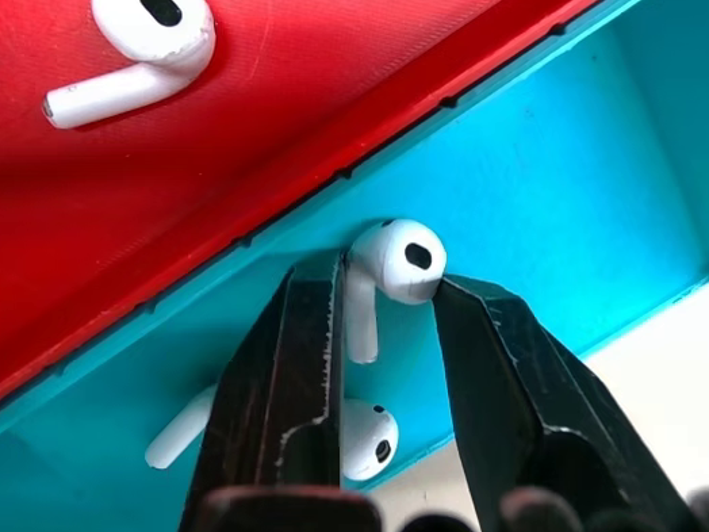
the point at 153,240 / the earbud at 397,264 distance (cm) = 5.0
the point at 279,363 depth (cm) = 6.7
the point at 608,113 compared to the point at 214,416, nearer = point at 214,416
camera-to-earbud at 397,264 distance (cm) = 9.5
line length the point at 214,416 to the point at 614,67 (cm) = 10.2
